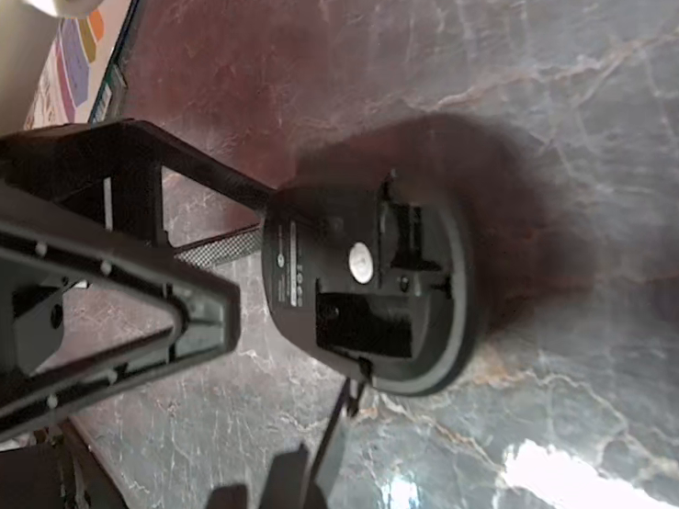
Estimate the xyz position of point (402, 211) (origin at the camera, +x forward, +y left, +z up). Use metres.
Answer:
(0.164, -0.015, 0.011)

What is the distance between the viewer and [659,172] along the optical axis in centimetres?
14.6

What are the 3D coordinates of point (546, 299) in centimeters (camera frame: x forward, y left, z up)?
(16.8, -5.1, -0.9)

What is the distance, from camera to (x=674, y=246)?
145 mm

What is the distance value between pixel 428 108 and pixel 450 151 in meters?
0.015

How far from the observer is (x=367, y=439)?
0.721 ft

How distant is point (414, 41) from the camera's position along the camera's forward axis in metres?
0.197

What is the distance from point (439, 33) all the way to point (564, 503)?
123 millimetres

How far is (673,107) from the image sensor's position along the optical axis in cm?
14.3

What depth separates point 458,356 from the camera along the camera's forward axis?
0.160 meters

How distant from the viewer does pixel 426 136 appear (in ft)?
0.641

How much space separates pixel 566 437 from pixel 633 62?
0.085 m

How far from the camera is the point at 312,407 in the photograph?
0.242 meters

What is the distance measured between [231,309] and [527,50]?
10.0 cm

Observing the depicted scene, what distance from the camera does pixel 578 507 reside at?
0.165m

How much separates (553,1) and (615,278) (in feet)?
0.217

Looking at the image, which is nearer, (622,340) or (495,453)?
(622,340)

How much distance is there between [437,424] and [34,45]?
0.164 meters

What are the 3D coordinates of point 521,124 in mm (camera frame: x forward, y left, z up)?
(171, -47, 34)

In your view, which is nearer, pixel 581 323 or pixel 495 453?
pixel 581 323
